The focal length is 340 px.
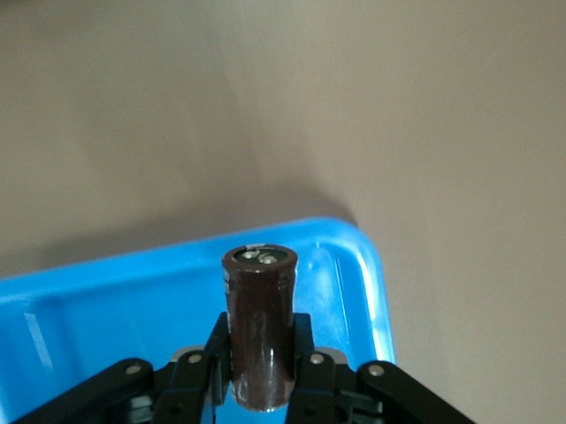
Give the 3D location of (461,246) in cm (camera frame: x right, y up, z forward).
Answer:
(11.8, -2.0, 23.0)

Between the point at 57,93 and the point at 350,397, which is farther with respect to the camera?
the point at 57,93

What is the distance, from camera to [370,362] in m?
0.115

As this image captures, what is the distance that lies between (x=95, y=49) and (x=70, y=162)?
0.234 feet

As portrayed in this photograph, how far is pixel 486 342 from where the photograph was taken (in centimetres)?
24.3

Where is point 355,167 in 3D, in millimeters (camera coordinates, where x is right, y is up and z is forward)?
(45, 31, 220)

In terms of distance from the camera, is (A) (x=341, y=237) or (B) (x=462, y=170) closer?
(A) (x=341, y=237)

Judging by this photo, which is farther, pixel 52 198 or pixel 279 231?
pixel 52 198

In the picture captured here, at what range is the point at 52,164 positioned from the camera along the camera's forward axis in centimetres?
21.7

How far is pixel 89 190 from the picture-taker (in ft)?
0.723

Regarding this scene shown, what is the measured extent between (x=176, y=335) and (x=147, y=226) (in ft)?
0.257

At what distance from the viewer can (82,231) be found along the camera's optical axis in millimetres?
225

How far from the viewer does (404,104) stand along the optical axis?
0.698ft

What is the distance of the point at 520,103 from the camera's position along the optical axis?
0.213 meters

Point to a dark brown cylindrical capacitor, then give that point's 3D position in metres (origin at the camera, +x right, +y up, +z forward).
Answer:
(260, 328), at (-0.009, -0.041, 0.124)

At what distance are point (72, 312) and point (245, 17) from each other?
224 mm

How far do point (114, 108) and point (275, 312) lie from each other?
6.65 inches

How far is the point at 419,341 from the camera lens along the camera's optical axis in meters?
0.242
